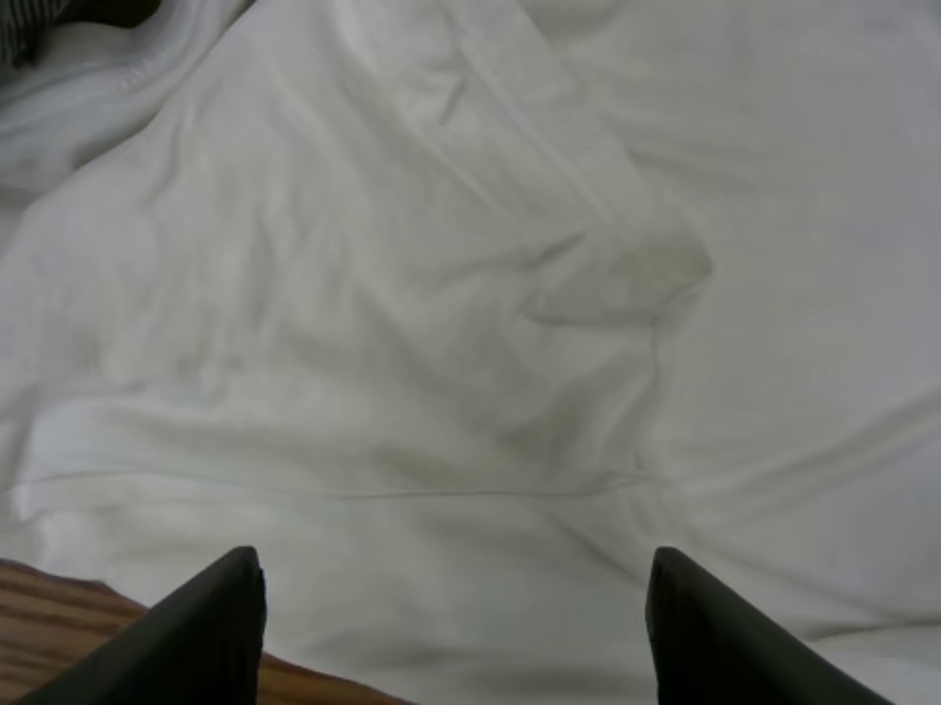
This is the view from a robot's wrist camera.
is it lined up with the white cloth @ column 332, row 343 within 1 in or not Nope
